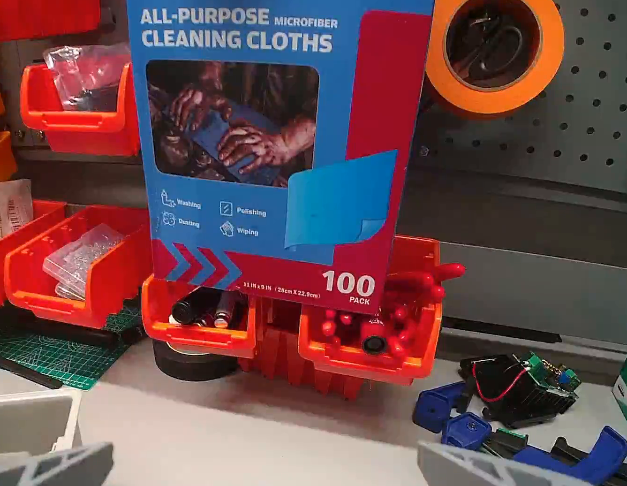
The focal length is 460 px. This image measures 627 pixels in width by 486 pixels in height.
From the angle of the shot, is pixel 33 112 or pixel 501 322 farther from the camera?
pixel 501 322

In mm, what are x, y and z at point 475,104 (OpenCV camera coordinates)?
(131, -113, 385)

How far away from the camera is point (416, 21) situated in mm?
257

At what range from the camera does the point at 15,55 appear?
1.678ft

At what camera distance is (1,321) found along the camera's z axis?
562mm

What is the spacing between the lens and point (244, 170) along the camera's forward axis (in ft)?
1.007

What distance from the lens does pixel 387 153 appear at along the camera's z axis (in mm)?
289

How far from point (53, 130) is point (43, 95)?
0.037m

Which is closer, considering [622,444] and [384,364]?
[384,364]

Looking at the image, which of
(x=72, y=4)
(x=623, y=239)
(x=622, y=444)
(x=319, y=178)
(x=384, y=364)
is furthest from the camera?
(x=623, y=239)

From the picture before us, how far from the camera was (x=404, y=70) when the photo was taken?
10.54 inches

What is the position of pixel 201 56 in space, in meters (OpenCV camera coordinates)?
(-0.066, -0.114, 0.281)

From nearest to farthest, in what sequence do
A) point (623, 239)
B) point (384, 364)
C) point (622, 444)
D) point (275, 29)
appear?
point (275, 29), point (384, 364), point (622, 444), point (623, 239)

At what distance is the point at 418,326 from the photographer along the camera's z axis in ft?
1.172

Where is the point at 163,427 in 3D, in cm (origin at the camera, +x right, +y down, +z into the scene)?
(-14.4, 17.6, 41.1)

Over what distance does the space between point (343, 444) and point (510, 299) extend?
0.227m

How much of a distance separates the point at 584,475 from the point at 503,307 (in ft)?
0.593

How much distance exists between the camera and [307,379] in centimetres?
48.0

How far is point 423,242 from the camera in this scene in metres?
0.454

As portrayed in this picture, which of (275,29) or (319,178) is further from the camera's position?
(319,178)

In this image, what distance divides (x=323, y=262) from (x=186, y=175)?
4.42 inches

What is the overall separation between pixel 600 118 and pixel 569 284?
0.157 m

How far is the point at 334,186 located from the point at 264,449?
9.76 inches
